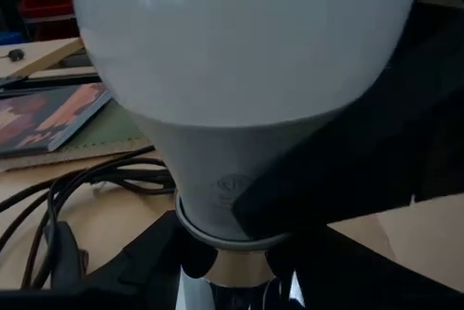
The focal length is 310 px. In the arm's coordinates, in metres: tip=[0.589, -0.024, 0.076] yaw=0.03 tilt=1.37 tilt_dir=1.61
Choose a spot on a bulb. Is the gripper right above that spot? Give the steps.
Bulb: pixel (245, 85)
Spot straight below the gripper: below the picture
Offset right in the picture ≈ 0.001 m
Offset up in the picture ≈ -0.031 m, ignoring height (the point only appears above the landing spot because of the viewpoint)
Picture right, in the arm's axes = (cos(yaw), sin(yaw)) = (cos(0.03), sin(0.03)) = (1.000, 0.030)
Picture up, in the arm's axes = (-sin(yaw), cos(yaw)) = (-0.030, 1.000)
Move = offset right × picture right + offset up × picture up = 0.001 × (1.000, 0.030) + (-0.031) × (-0.030, 1.000) = (0.002, -0.031) m
Target = tip + move = (0.589, -0.024) + (0.002, -0.031) = (0.591, -0.055) m
Distance to move = √(0.002² + (-0.031)²) = 0.031 m
Lined up (within 0.02 m)? 0.031 ≥ 0.02, so no
